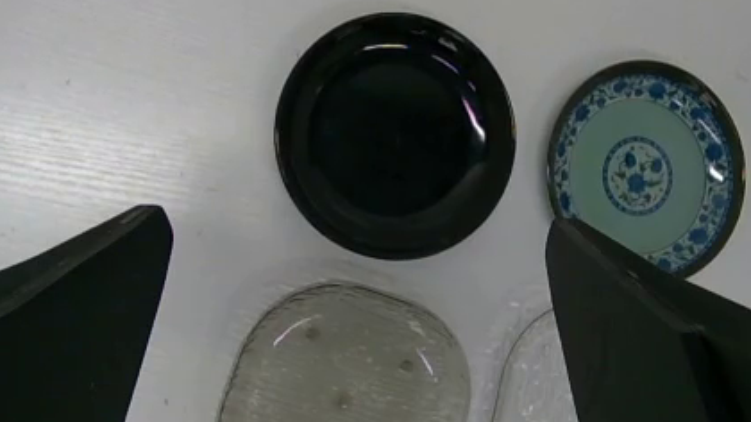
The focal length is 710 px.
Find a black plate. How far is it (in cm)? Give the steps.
Location: (392, 115)
Edge pixels: (395, 15), (395, 258)
Span in pixels = 258 - 15 = 243 px
Physical span ≈ 14.8 cm
Distance = focal length · physical span / span in pixels = 710 · 14.8 / 243 = 43.2 cm
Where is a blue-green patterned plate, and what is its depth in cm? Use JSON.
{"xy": [646, 154], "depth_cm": 48.2}
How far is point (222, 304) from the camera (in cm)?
41.2
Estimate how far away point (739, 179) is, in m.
0.485
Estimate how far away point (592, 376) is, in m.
0.117
